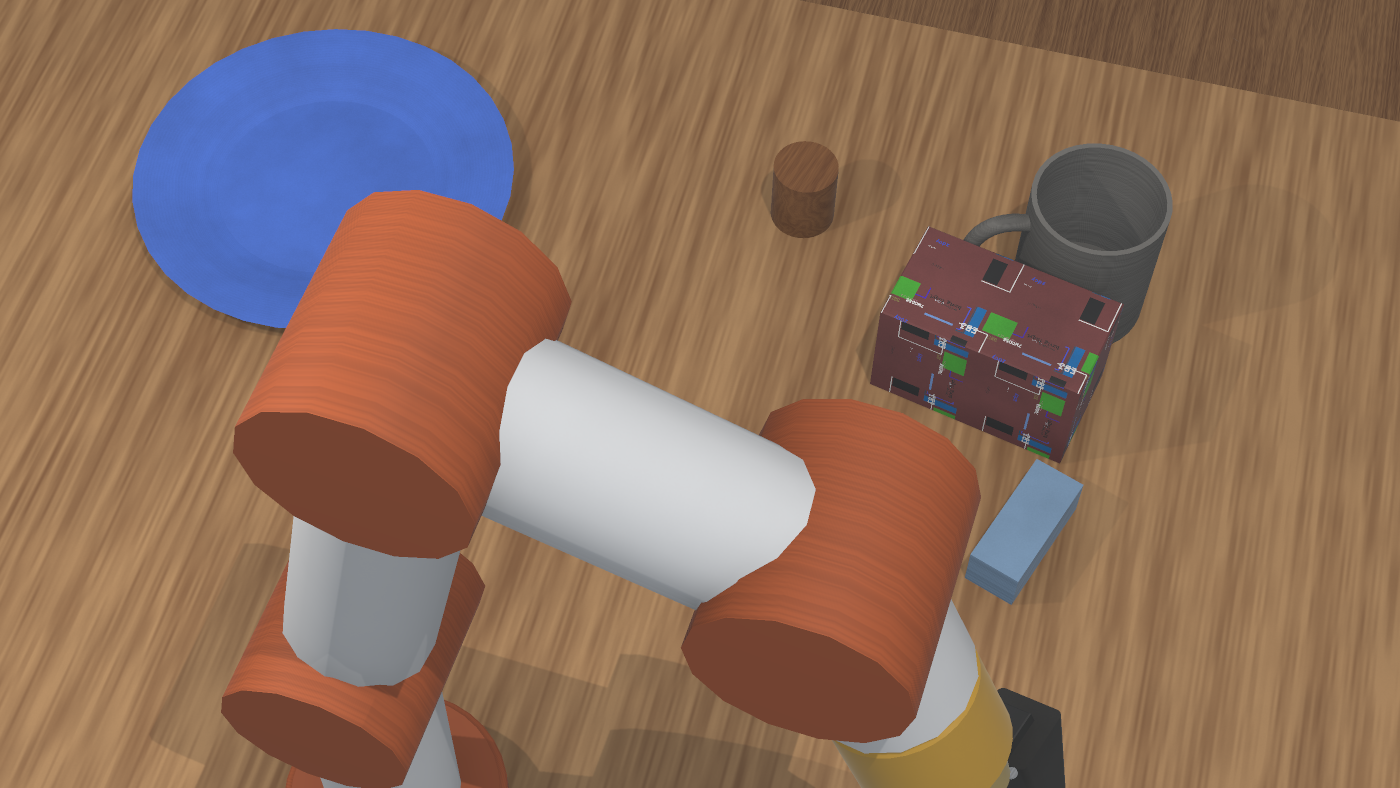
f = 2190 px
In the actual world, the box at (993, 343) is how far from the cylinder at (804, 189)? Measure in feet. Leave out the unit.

0.5

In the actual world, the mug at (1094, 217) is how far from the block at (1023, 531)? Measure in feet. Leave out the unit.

0.7

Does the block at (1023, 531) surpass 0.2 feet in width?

no

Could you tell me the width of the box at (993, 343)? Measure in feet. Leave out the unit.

0.4

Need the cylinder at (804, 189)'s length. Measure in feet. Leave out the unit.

0.2

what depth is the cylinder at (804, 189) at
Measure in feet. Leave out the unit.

4.2

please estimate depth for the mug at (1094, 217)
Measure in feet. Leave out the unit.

4.2

